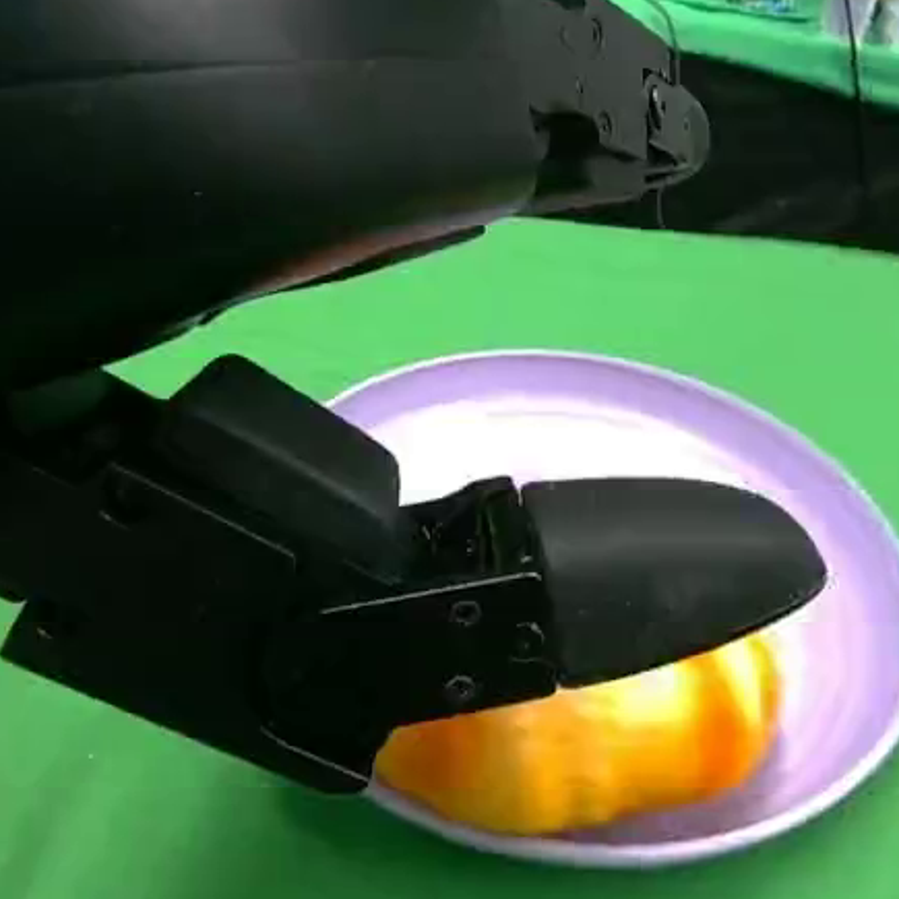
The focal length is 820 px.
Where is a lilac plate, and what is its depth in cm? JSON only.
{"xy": [563, 426], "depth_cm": 30.3}
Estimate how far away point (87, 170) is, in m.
0.057
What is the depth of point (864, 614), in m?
0.234
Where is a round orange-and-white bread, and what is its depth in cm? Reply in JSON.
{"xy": [604, 747], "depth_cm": 16.1}
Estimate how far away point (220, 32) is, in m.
0.062
